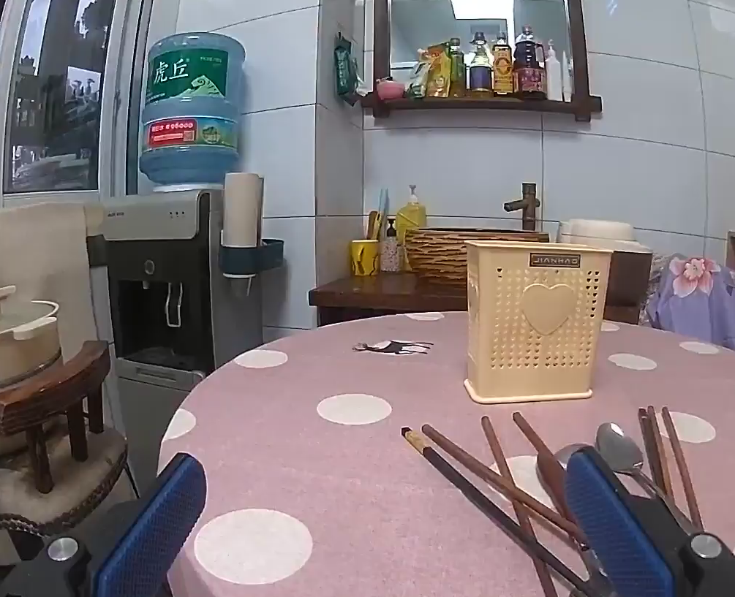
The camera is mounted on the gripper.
1. Range to the spot at 464,213?
A: 48.4 centimetres
B: 82.5 centimetres
C: 140.9 centimetres
C: 140.9 centimetres
2. Find the distance between the spot at 232,83 and the camera.
A: 99.8 centimetres
B: 149.7 centimetres
C: 66.5 centimetres
D: 44.4 centimetres
A: 99.8 centimetres
3. Can you tell how far the spot at 640,557 is from the camera?
A: 6.1 centimetres
B: 9.9 centimetres
A: 6.1 centimetres
4. which is nearer, the spot at 514,307 or the spot at 309,256
A: the spot at 514,307
B: the spot at 309,256
A: the spot at 514,307
